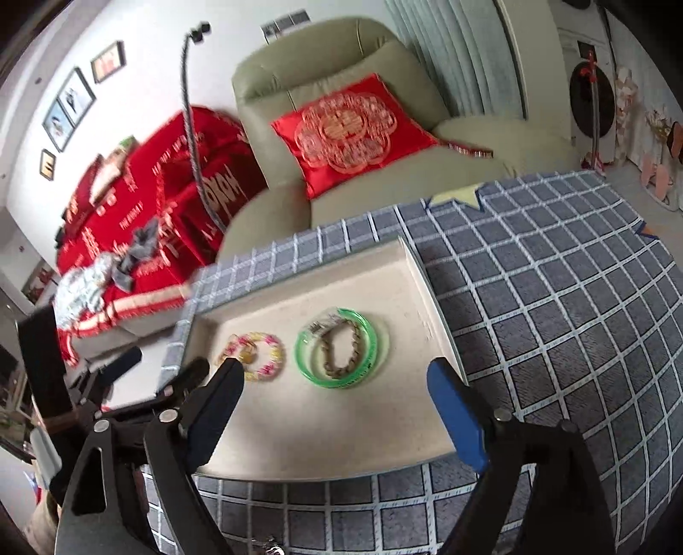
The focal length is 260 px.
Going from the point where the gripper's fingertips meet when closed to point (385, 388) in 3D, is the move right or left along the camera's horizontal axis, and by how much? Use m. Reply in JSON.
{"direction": "right", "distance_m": 0.040}

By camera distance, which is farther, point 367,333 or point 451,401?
point 367,333

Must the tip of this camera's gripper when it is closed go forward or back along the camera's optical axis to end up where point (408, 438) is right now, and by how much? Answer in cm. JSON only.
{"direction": "forward", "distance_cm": 4.0}

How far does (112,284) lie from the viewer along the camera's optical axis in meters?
1.115

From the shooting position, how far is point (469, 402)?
0.252 ft

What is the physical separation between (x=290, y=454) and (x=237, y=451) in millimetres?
61

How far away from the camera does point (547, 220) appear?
233 millimetres

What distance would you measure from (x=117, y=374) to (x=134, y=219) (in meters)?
1.638

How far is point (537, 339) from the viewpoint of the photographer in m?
0.170

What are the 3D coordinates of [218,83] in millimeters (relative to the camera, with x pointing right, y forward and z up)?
(-657, 1033, 1180)

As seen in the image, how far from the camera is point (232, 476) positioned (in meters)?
0.194

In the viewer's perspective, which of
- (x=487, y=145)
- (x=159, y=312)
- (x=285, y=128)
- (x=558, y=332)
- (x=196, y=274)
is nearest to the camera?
(x=558, y=332)

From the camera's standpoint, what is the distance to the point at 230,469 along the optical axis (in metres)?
0.199

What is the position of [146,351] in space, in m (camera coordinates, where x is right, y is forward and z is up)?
(-1.251, 1.392, -0.397)

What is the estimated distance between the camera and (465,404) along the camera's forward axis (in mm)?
77

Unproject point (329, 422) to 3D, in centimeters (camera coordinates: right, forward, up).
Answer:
(-0.4, 20.1, -10.9)

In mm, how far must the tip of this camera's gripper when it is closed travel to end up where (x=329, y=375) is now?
103

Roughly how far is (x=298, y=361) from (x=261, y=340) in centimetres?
7.2

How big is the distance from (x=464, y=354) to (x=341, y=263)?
15.6 cm

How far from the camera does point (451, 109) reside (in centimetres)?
83.2

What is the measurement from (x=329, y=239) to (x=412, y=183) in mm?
301

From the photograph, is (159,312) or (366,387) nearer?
(366,387)

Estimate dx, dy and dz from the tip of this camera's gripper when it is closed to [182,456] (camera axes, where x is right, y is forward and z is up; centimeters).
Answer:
(-4.5, -7.5, -1.1)

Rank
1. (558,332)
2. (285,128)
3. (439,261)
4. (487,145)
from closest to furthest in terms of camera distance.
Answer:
1. (558,332)
2. (439,261)
3. (487,145)
4. (285,128)

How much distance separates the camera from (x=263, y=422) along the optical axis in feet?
0.727

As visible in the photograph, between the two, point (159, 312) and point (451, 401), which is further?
point (159, 312)

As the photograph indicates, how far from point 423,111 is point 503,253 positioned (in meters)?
0.817
